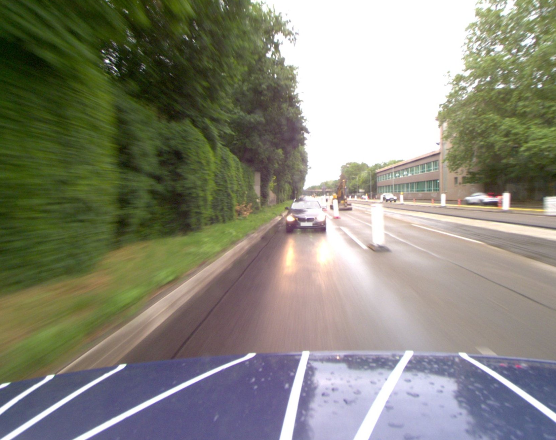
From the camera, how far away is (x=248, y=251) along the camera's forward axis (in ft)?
32.2

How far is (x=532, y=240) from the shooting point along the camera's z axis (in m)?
9.25

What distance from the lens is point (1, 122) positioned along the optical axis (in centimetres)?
452

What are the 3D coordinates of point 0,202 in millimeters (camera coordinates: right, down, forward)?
(-3744, -260, 4550)

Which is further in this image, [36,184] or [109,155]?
[109,155]

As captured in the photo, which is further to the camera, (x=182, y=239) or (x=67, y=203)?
(x=182, y=239)

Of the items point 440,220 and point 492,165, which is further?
point 492,165

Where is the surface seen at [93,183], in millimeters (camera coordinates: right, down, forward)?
(-3484, -722, 6178)

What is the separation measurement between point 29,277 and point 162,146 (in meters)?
7.29

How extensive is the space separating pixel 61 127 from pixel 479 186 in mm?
52100

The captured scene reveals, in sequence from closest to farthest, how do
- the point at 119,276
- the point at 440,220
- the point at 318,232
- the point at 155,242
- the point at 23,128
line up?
the point at 23,128, the point at 119,276, the point at 155,242, the point at 318,232, the point at 440,220

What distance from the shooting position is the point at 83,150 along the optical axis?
5718 mm

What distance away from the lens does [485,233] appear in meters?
11.1

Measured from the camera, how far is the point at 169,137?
11401mm

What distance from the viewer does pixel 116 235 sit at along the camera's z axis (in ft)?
28.5

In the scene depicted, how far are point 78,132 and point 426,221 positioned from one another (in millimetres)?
16613

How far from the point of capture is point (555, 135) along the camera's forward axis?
2426 centimetres

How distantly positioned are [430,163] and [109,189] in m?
73.5

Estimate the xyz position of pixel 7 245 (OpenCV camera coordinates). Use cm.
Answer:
(-376, 33, 472)

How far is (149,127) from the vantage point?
998 cm

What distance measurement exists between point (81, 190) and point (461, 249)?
9.30 meters

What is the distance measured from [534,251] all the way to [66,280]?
10.7 m

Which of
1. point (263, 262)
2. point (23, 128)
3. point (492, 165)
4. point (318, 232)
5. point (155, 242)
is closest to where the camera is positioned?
point (23, 128)
